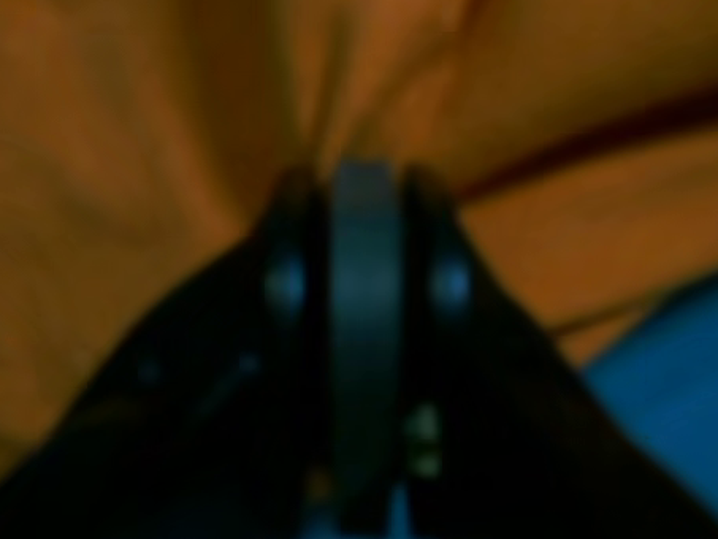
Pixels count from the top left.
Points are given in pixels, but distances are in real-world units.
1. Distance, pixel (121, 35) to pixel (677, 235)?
About 10.5 centimeters
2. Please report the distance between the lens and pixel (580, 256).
About 13.9 centimeters
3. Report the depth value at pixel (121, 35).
About 16.2 centimeters
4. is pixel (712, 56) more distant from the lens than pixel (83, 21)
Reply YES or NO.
NO
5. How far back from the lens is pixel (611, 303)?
About 13.8 centimeters
